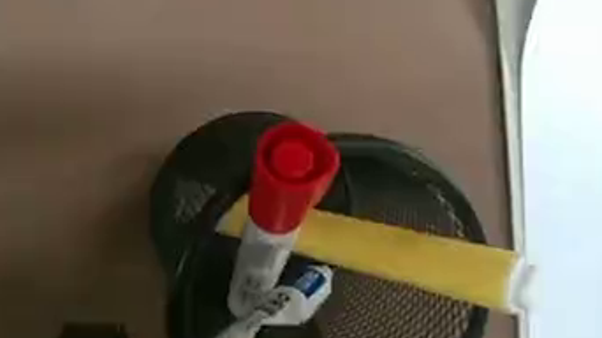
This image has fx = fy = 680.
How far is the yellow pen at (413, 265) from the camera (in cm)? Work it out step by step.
Real span ≈ 1.4 cm
Edge pixels: (409, 284), (420, 233)
Span in the image = √((420 - 409)² + (284 - 233)²) = 52 px
Distance = focal length · real span / span in the image = 680 · 1.4 / 52 = 18.3 cm
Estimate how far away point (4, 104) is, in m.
0.244
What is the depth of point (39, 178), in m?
0.251
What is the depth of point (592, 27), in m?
0.289
